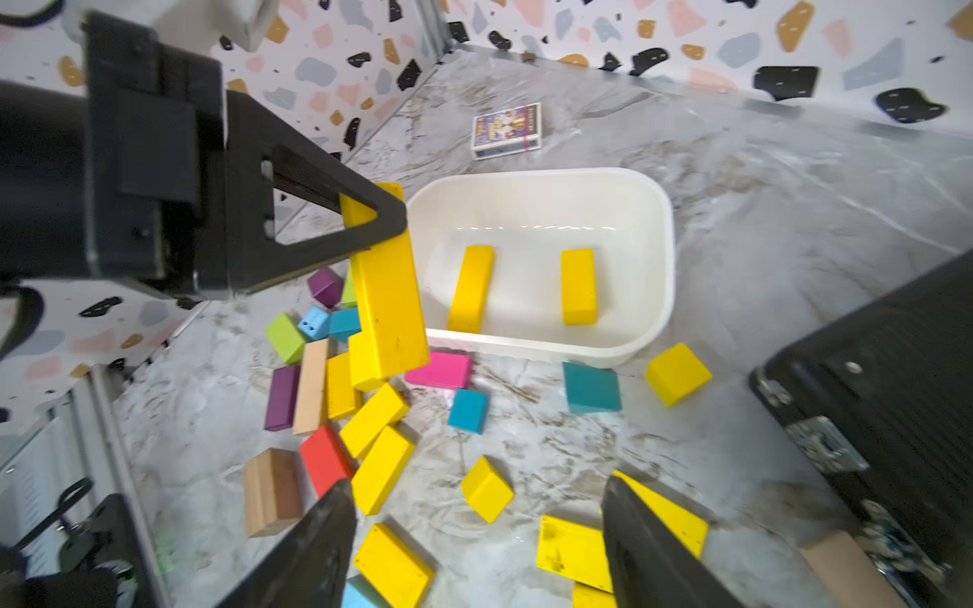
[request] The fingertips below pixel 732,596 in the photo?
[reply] No.
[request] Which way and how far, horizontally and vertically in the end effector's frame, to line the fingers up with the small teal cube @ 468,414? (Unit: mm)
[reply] Shift 11 mm left and 121 mm down.
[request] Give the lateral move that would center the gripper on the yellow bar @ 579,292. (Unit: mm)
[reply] Maybe 83 mm right.
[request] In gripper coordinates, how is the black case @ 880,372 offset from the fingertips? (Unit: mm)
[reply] Go 219 mm right, 28 mm down and 91 mm forward.
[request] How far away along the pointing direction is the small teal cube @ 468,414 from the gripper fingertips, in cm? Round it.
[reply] I'd say 16 cm.
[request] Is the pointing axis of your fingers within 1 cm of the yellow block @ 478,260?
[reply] no
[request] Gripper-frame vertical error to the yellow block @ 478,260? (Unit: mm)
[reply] The gripper should go 32 mm down.
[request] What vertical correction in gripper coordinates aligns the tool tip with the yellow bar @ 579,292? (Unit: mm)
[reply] Shift 34 mm down.
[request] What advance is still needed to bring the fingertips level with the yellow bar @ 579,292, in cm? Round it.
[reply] 20 cm forward.
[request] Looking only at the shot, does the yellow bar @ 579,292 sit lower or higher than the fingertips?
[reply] The yellow bar @ 579,292 is higher in the shot.
